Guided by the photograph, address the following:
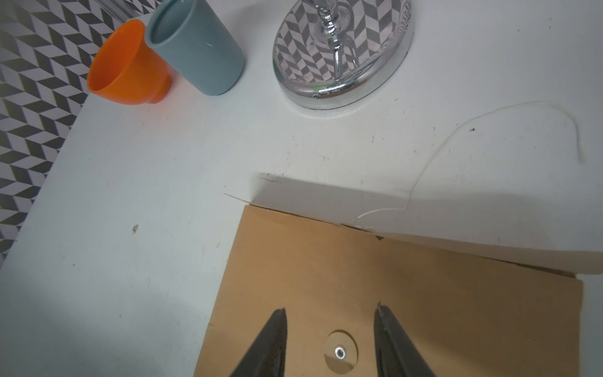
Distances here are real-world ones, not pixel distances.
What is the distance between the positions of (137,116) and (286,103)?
10.83 inches

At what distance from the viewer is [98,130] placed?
0.372m

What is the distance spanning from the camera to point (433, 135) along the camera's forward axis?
0.172 m

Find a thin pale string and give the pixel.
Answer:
(534, 103)

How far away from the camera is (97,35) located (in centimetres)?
46.3

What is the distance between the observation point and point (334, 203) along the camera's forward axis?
183 millimetres

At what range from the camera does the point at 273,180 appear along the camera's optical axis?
0.211m

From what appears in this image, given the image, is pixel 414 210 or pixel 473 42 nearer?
pixel 414 210

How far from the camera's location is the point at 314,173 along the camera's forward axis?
0.651 feet

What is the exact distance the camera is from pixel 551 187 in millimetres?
136

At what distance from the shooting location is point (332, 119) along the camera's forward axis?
0.209 metres

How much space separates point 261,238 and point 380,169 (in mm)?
117

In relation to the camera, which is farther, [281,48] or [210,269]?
[281,48]

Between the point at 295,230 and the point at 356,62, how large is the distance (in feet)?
0.505

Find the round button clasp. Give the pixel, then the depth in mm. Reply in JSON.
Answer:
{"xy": [340, 352], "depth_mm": 143}

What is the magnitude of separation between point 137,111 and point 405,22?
0.402 metres

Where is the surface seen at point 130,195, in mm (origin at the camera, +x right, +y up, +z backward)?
(-249, 0, -287)

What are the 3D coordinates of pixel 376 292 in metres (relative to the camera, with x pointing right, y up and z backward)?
(0.044, -0.063, -0.147)

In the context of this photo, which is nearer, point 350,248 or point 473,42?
point 350,248
